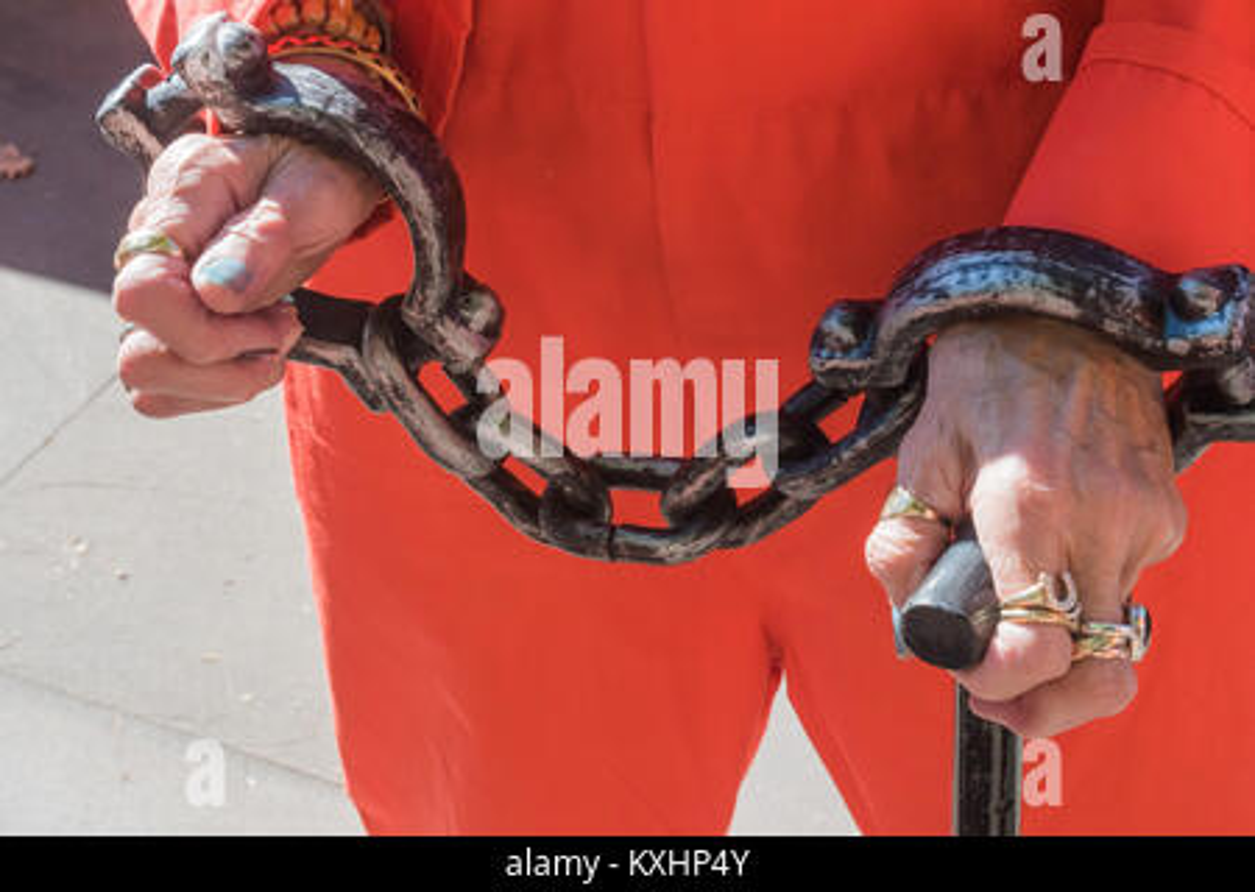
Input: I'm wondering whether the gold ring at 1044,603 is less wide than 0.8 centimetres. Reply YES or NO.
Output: NO
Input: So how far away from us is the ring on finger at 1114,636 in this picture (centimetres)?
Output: ~94.8 centimetres
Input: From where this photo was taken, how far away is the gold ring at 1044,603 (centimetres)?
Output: ~94.2 centimetres
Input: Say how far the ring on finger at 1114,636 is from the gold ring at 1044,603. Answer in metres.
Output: ~0.031 metres
